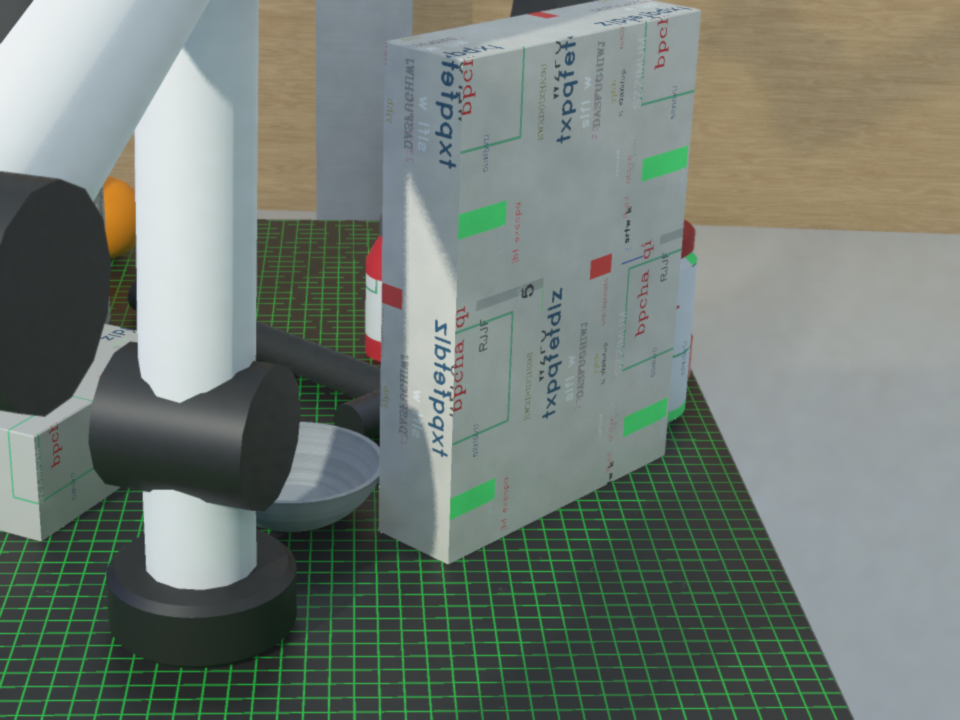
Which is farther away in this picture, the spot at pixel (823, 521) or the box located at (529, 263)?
The spot at pixel (823, 521).
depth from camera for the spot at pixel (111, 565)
34.0 inches.
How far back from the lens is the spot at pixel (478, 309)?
35.4 inches.
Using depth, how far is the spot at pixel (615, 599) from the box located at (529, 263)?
7.3 inches.
